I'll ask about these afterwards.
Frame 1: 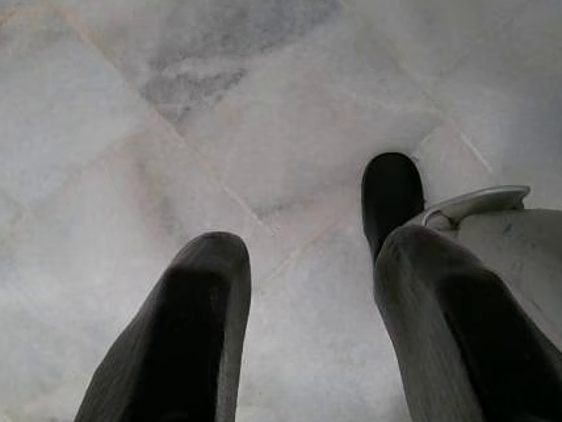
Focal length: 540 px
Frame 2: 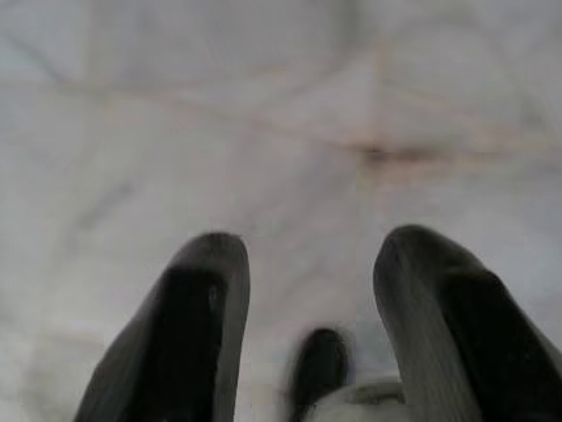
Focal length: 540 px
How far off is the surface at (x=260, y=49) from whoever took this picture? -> Looks like 81.4 centimetres.
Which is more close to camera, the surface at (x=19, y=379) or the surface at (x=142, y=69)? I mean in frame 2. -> The surface at (x=19, y=379).
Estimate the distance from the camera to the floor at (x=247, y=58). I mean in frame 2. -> Somewhere near 81.2 centimetres.
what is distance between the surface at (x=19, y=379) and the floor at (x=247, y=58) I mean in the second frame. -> I get 54.9 centimetres.
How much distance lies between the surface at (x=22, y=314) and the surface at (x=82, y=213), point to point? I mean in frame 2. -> roughly 15.8 centimetres
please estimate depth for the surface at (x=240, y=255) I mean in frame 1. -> Estimated at 11.3 centimetres.
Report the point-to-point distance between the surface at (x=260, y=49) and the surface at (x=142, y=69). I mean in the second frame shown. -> 18.3 centimetres or so.
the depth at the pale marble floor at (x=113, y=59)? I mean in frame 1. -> The depth is 69.2 centimetres.
